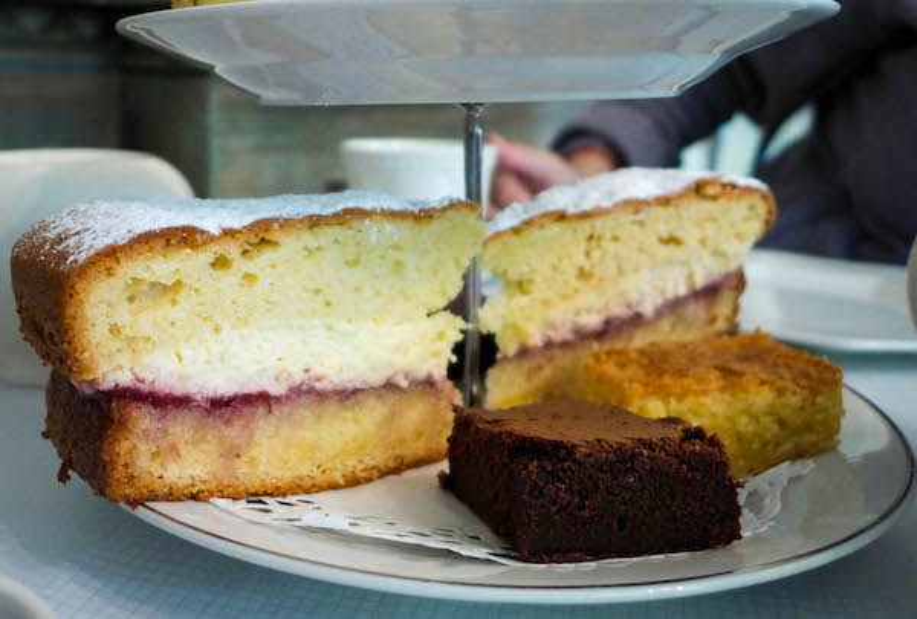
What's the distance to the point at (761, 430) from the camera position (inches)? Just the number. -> 17.7
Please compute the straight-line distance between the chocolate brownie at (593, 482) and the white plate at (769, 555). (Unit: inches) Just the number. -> 1.9
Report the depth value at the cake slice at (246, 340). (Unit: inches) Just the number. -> 16.8
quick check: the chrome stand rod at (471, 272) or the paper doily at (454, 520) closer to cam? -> paper doily
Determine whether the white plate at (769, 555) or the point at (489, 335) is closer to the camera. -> white plate at (769, 555)
